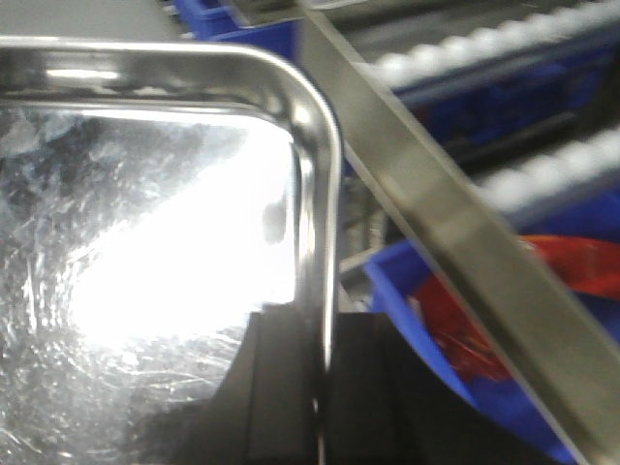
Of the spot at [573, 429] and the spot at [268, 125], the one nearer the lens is the spot at [268, 125].
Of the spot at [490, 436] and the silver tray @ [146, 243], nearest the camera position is the spot at [490, 436].
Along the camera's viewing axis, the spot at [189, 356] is 151 mm out.
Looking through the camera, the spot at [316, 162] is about 153 mm away.
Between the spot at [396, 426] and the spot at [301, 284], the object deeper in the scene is the spot at [301, 284].
